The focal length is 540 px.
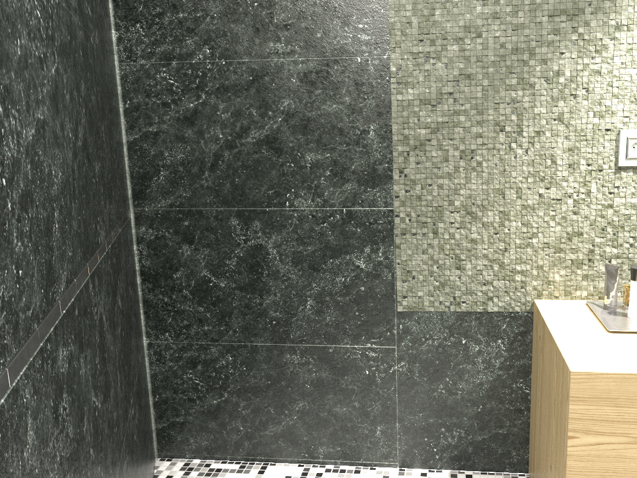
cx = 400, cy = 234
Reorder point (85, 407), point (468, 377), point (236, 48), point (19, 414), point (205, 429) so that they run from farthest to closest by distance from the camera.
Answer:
point (205, 429) > point (468, 377) > point (236, 48) > point (85, 407) > point (19, 414)

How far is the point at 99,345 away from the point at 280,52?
121 centimetres

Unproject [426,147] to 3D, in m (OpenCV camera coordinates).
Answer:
(0.10, -0.32, 1.99)

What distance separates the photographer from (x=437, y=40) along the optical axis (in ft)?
6.30

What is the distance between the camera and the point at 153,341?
2233 mm

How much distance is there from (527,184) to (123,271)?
142 centimetres

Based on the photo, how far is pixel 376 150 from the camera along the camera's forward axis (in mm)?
2013

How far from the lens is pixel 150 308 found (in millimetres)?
2208

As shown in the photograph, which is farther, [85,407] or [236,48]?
[236,48]

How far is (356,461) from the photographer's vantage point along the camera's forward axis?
7.37ft

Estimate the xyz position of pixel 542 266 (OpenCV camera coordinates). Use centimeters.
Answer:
(53, 12, 203)

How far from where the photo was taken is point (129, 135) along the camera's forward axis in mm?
2088

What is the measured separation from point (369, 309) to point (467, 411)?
0.57 metres

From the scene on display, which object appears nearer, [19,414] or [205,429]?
[19,414]

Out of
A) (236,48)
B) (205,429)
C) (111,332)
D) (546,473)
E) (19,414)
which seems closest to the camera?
(19,414)

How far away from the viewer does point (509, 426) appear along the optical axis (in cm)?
216

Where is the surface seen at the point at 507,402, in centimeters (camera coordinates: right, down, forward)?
(42, 66, 214)

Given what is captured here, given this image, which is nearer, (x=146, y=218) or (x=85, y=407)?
(x=85, y=407)

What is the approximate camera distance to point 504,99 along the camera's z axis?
6.36ft

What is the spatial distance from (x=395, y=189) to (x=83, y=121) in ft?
3.46

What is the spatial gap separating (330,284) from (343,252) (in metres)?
0.14

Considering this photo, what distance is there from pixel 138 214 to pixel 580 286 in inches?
68.1

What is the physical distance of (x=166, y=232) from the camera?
84.4 inches
